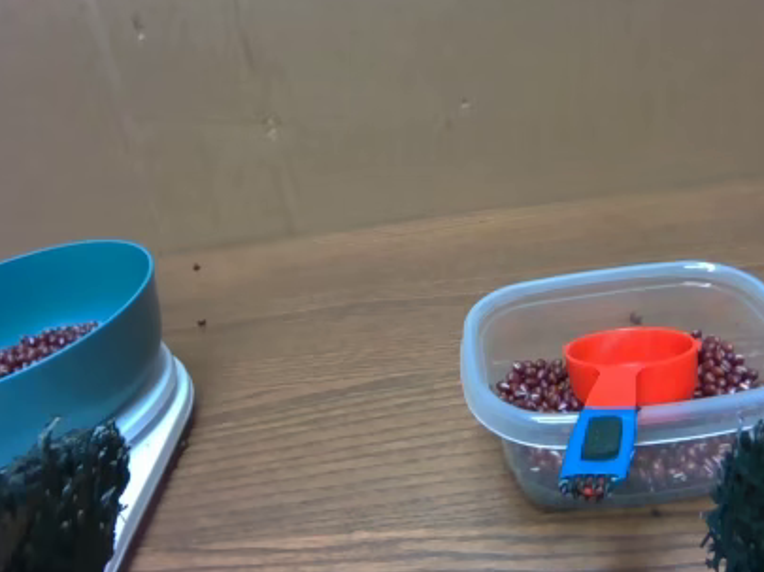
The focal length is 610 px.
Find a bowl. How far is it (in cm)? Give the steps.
Position in the image: (687, 295)
Edge pixels: (628, 268), (661, 501)
Size in the image = sqrt((661 - 628)^2 + (501 - 268)^2) = 235 px
True size: about 12.1 cm
Depth = focal length * true size / size in the image = 610 * 12.1 / 235 = 31.4 cm
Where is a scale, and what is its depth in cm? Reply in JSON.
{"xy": [155, 416], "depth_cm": 36.0}
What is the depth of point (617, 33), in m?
0.552
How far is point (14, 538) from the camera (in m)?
0.070
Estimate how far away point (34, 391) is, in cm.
29.5
